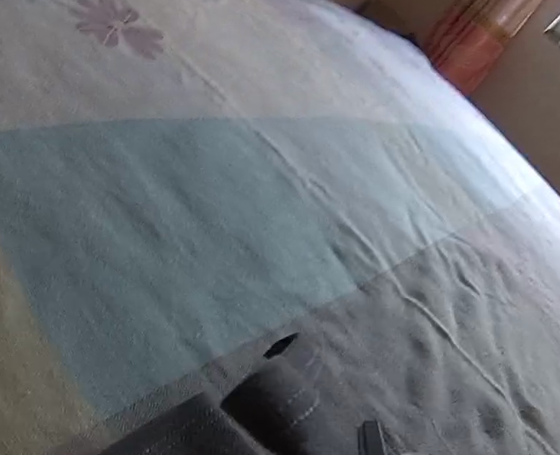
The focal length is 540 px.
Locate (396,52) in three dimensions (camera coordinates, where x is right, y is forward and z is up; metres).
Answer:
(0.288, 1.327, 0.461)

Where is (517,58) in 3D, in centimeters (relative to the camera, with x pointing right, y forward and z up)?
(112.9, 237.3, 87.2)

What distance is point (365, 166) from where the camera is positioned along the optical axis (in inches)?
20.80

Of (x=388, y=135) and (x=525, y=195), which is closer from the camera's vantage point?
(x=388, y=135)

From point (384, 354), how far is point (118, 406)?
17.7 centimetres

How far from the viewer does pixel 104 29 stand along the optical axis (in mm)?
431

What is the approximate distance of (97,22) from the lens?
1.428ft

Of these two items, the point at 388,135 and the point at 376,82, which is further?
the point at 376,82

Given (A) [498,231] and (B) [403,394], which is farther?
(A) [498,231]

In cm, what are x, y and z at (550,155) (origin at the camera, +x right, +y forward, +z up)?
(128.7, 234.4, 38.4)

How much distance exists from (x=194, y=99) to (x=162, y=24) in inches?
5.72

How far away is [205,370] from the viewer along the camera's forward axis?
0.24 meters

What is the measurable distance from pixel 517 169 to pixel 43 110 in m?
1.17

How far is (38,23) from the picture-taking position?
378 mm

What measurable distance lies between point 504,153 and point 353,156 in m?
0.88

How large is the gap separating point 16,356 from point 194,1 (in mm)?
543

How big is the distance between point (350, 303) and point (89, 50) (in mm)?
279

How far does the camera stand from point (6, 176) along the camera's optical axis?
25.1 centimetres

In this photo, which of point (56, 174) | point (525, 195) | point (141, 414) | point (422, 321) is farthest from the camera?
point (525, 195)

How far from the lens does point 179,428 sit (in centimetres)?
20.0

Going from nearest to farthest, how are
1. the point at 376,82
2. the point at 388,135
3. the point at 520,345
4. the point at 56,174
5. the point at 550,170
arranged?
the point at 56,174 < the point at 520,345 < the point at 388,135 < the point at 376,82 < the point at 550,170

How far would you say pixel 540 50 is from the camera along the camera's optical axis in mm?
2309

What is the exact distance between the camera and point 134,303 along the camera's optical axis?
242mm
